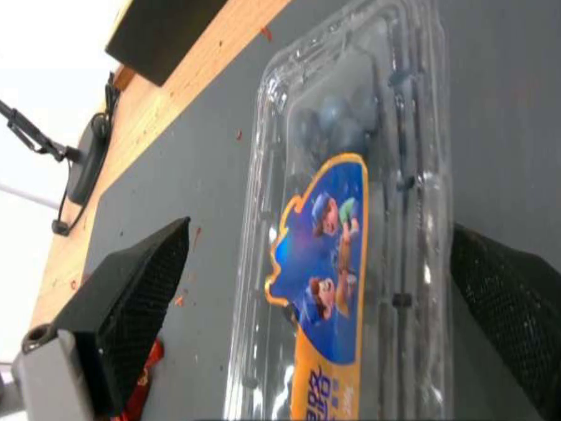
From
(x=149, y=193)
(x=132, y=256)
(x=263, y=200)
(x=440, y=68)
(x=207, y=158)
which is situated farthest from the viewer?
(x=149, y=193)

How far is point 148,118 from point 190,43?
118 mm

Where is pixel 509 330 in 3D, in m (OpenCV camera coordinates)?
(0.063, 0.025, 0.081)

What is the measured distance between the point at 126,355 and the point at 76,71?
2.410 feet

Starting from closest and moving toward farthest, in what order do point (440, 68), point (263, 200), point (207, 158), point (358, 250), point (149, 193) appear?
point (358, 250) < point (440, 68) < point (263, 200) < point (207, 158) < point (149, 193)

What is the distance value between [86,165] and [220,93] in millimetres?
418

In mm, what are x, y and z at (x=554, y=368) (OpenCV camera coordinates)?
(63, 27, 67)

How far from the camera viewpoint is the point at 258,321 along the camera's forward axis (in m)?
0.196

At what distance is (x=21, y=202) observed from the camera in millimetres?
1033

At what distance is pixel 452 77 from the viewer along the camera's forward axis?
0.145 meters

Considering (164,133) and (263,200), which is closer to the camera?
(263,200)

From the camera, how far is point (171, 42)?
0.402 metres

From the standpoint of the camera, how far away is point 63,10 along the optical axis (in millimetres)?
510

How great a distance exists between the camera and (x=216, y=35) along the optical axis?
0.362m

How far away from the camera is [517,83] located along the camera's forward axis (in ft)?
0.411

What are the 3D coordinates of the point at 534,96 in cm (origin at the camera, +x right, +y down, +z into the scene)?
(10.4, -3.5, 12.0)

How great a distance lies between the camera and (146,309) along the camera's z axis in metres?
0.087

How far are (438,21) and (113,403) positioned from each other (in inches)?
7.37

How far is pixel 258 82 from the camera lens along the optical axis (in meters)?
0.269

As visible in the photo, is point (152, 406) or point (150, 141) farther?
point (150, 141)

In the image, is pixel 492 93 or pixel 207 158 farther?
pixel 207 158

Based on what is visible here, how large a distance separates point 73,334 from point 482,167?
15.0cm

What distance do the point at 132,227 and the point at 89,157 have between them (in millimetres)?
279
